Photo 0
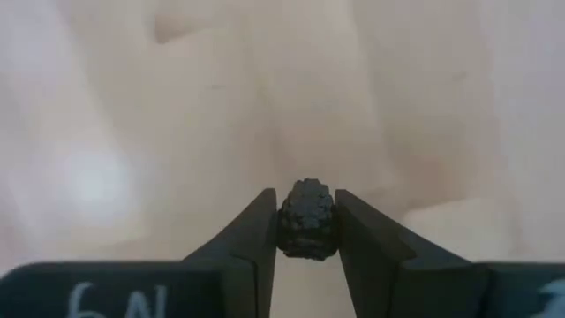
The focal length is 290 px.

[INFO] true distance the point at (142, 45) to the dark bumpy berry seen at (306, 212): 12.1 cm
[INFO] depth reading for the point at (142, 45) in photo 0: 14.7 cm
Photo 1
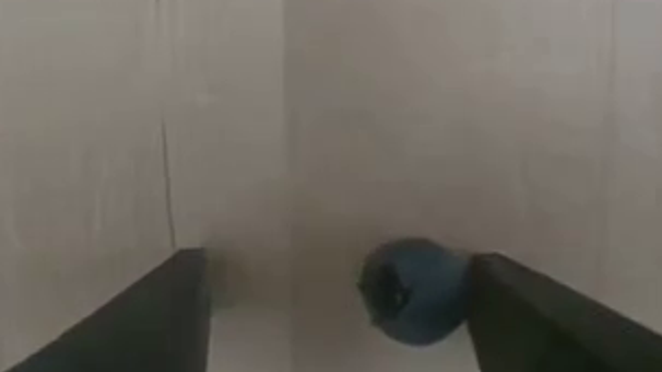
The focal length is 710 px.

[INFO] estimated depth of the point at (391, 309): 9.5 cm
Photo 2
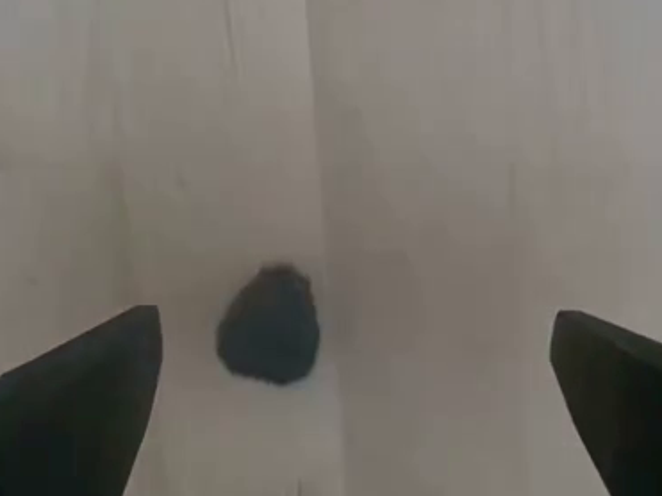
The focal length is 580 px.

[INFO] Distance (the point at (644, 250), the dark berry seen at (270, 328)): 9.6 cm
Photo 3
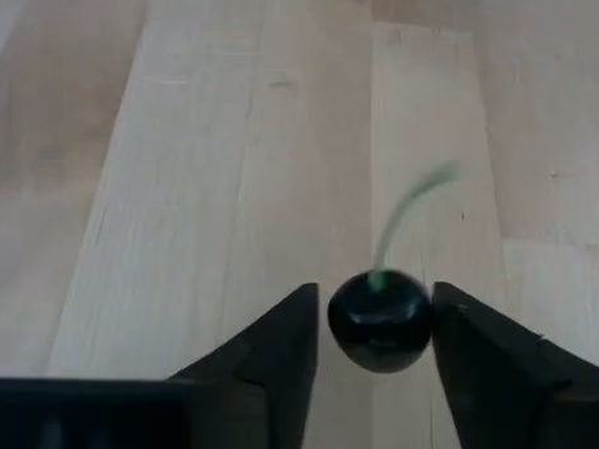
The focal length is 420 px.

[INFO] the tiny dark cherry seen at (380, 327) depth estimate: 9.1 cm
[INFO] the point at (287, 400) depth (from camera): 7.2 cm
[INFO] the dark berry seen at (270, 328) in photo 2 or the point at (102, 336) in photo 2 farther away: the dark berry seen at (270, 328) in photo 2
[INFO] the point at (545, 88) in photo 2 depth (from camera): 14.1 cm
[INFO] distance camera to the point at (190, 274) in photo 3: 13.3 cm
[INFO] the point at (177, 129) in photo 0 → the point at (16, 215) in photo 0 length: 13.6 cm
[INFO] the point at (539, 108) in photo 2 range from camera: 14.2 cm
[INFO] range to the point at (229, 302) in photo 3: 13.0 cm
